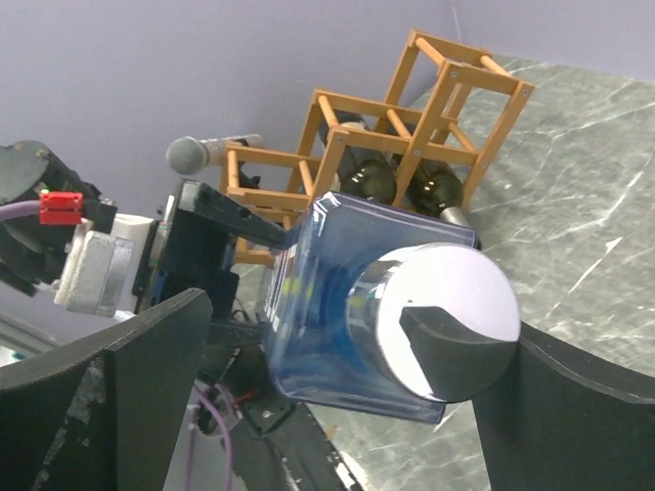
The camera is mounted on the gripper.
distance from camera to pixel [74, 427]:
3.2 inches
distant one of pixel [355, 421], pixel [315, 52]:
pixel [315, 52]
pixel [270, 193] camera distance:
22.6 inches
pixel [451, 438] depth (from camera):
19.2 inches
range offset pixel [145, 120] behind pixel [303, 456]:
6.6 inches
